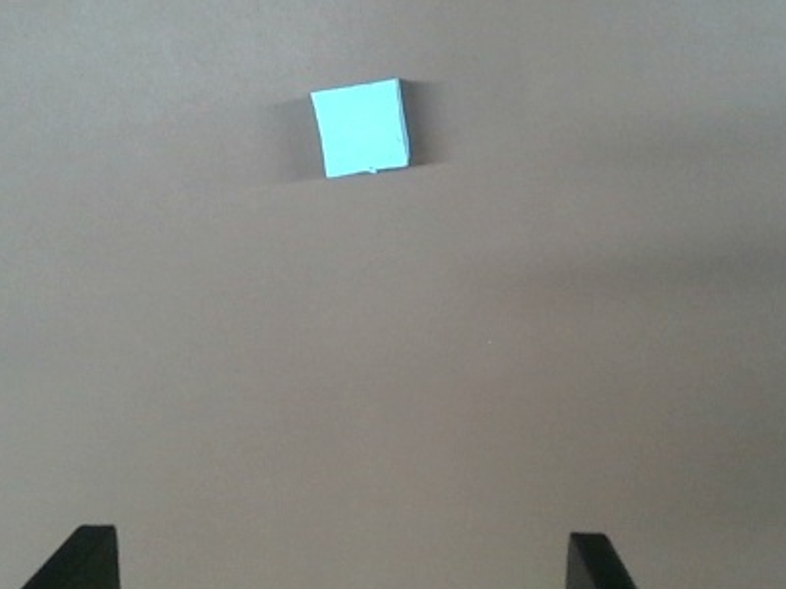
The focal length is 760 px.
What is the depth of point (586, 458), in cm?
63.9
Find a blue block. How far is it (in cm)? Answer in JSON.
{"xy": [360, 118], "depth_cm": 54.6}
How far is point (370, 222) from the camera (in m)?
0.60
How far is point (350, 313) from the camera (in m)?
0.62
